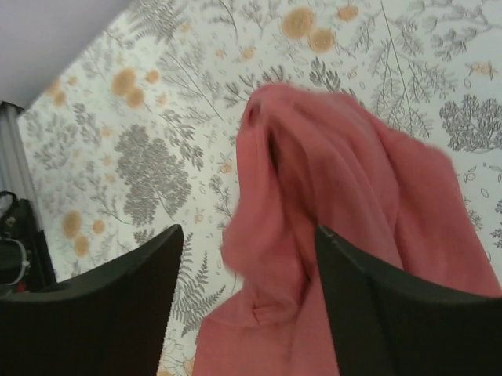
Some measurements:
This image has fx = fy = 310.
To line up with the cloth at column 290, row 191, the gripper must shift right.
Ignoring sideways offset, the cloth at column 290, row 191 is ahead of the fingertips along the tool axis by 0.09 meters.
